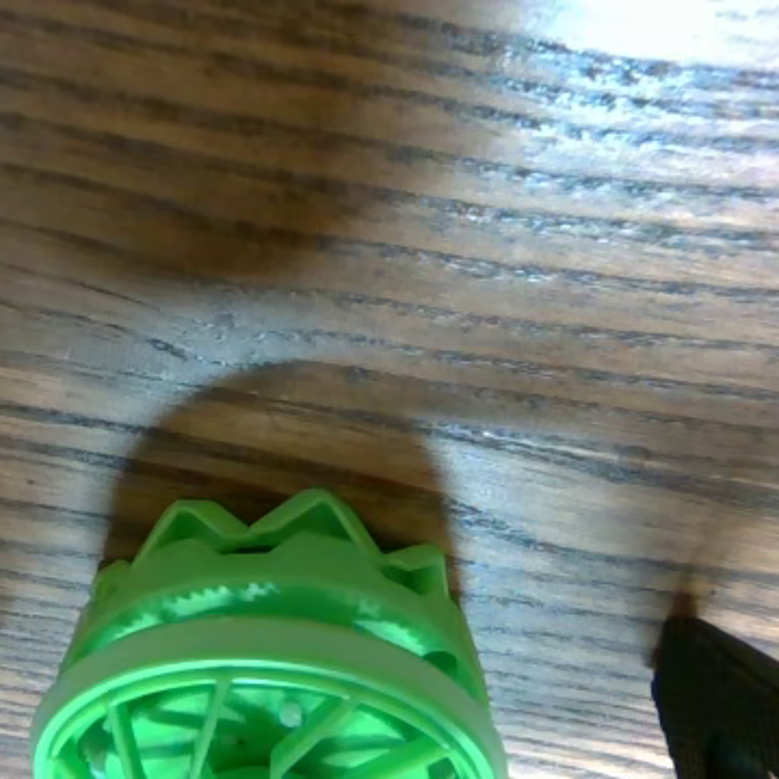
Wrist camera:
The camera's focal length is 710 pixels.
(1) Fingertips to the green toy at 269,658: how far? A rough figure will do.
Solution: Approx. 3 cm.
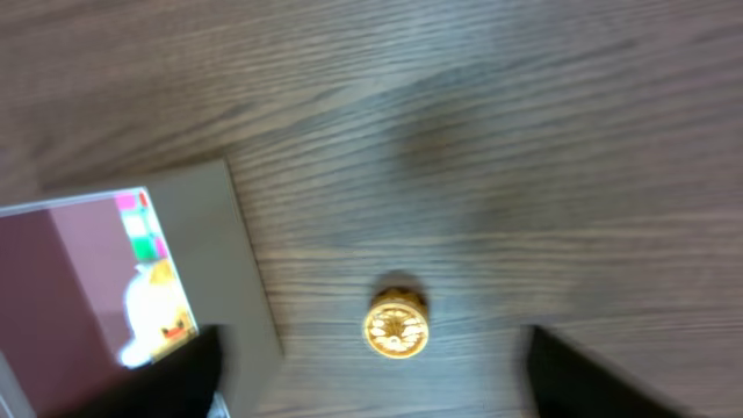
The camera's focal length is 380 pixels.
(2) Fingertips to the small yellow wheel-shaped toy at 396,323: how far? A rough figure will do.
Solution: Approx. 20 cm.
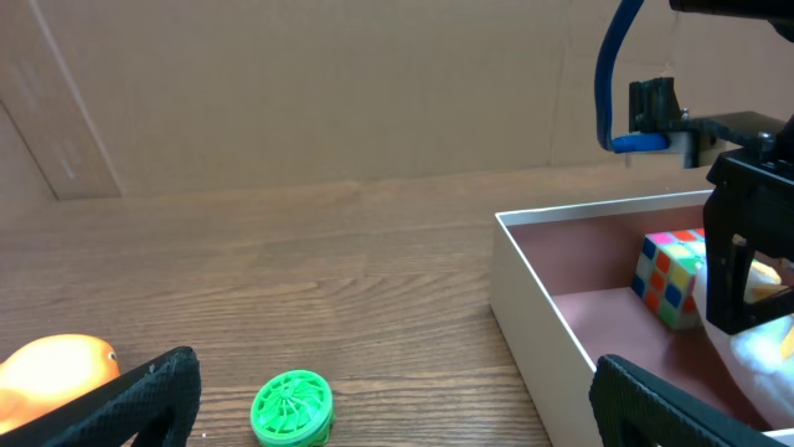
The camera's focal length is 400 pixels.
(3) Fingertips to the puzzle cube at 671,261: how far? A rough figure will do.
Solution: Approx. 29 cm.
